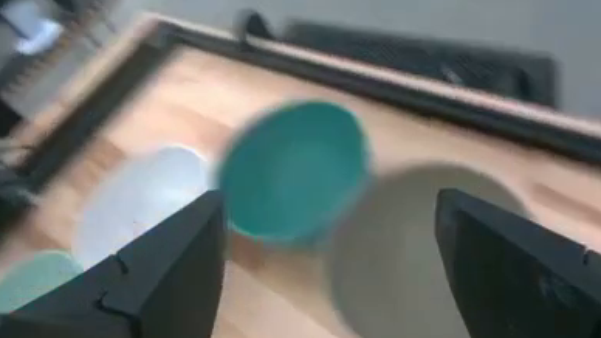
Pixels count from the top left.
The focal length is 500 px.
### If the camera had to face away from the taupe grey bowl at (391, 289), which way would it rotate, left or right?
left

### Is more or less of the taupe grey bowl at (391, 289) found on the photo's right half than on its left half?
more

